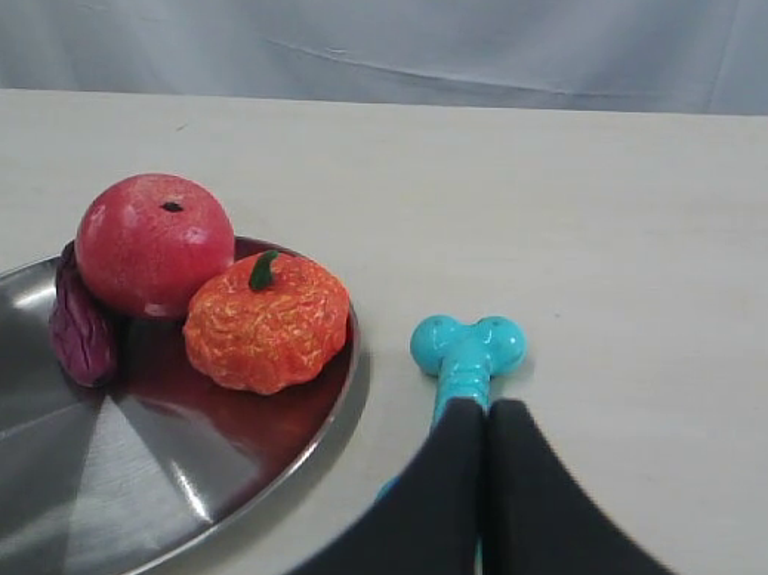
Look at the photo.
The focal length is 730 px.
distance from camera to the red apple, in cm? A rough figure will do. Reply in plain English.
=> The red apple sits 39cm from the camera.
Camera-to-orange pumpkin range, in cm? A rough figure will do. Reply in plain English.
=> Seen from the camera, the orange pumpkin lies at a depth of 35cm.
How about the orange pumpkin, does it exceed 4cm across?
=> yes
